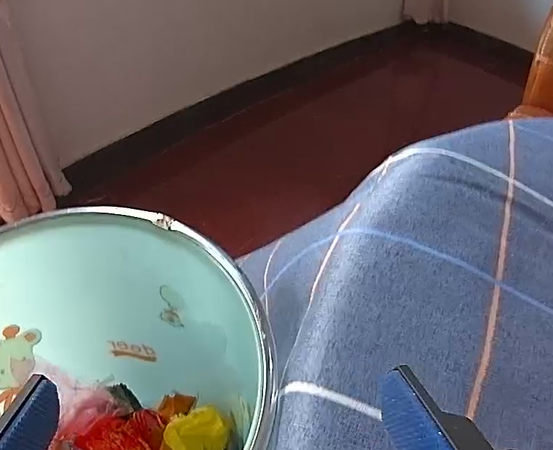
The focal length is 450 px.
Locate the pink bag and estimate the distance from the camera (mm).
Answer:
(91, 396), 281 mm

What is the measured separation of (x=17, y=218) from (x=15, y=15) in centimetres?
48.6

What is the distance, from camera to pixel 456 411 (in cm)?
15.3

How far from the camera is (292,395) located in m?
0.16

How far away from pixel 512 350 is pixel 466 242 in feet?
0.21

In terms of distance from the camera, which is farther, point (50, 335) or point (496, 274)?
point (50, 335)

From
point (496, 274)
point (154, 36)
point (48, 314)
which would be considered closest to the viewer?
point (496, 274)

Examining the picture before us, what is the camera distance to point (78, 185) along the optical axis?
117.3cm

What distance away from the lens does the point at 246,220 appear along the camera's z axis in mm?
1168

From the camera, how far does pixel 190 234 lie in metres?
0.23

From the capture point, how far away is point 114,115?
3.892ft

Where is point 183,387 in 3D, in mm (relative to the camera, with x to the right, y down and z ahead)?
(-69, 123, 320)

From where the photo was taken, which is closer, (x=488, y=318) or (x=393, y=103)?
(x=488, y=318)

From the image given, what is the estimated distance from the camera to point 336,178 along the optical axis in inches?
52.09

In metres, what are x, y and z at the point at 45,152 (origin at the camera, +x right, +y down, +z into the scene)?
(-0.526, -0.176, 0.925)

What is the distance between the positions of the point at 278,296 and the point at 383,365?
9.1 centimetres

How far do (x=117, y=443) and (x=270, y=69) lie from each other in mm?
1535

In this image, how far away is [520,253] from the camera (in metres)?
0.22

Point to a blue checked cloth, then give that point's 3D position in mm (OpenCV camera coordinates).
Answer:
[475,287], at (97, 28, 200)
